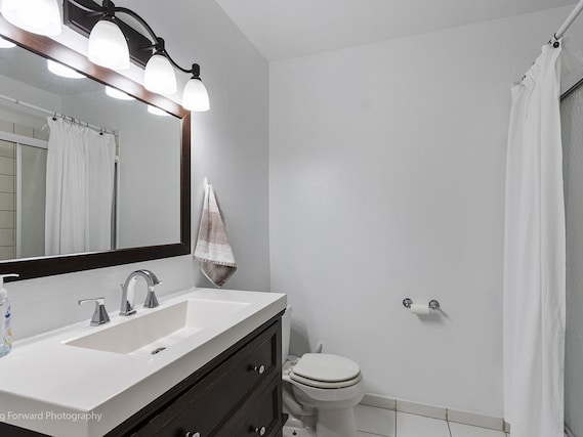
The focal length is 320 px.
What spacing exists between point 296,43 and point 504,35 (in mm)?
1273

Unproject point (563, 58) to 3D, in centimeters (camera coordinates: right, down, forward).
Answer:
(128, -75, 150)

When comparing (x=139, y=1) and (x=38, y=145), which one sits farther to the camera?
(x=139, y=1)

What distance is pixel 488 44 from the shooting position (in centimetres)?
193

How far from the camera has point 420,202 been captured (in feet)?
6.76

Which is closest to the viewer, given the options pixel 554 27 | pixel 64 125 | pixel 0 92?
pixel 0 92

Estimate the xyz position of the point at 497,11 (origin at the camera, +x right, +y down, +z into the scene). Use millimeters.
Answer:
(1189, -1195, 1834)

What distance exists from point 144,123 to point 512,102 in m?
1.91

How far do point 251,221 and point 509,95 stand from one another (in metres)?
1.76

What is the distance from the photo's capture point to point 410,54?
2.08m

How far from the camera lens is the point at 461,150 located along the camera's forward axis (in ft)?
6.49

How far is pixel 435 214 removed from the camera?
2033mm

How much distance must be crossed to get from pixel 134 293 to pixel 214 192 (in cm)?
64

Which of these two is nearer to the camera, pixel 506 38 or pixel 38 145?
pixel 38 145

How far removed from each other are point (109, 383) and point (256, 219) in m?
1.65

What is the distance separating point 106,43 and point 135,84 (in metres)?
0.26

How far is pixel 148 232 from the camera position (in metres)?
1.33

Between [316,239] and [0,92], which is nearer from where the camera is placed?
[0,92]

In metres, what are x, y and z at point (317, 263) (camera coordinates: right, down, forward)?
(0.19, 0.33, 2.31)

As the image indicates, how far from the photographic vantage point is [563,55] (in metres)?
1.49

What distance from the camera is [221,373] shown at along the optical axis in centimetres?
93

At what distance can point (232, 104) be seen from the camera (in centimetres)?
194

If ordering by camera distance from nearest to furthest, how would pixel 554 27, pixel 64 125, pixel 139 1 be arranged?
pixel 64 125 → pixel 139 1 → pixel 554 27
